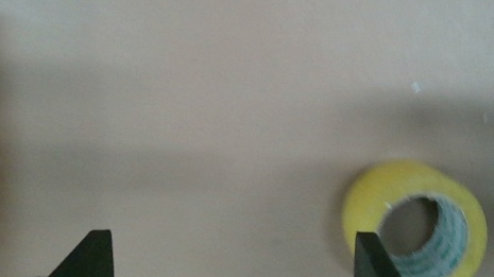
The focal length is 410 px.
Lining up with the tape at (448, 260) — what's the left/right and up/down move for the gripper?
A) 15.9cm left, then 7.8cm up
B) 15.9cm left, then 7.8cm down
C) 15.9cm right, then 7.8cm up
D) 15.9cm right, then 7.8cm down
D
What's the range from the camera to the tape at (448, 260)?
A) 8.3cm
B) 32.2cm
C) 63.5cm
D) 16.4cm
B
